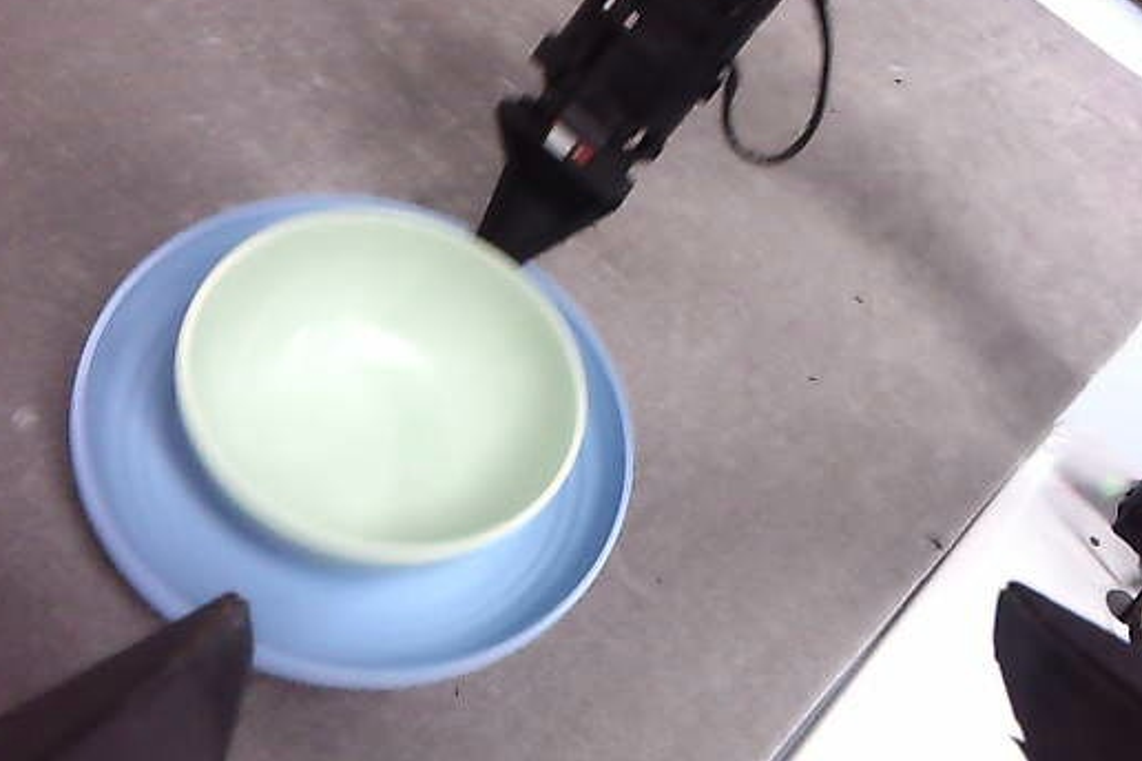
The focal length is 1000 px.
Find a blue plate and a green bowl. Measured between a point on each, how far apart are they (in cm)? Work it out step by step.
Blue plate: at (337, 627), depth ≈ 35.9 cm
Green bowl: at (381, 383), depth ≈ 41.4 cm
Offset in the image plane ≈ 8.6 cm
Depth offset = 41.4 − 35.9 = 5.5 cm
Distance = √(offset in the image plane² + depth offset²) = √(8.6² + 5.5²) = 10.2 cm
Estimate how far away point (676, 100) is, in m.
0.395
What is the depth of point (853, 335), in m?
0.574
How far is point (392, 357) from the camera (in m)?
0.420
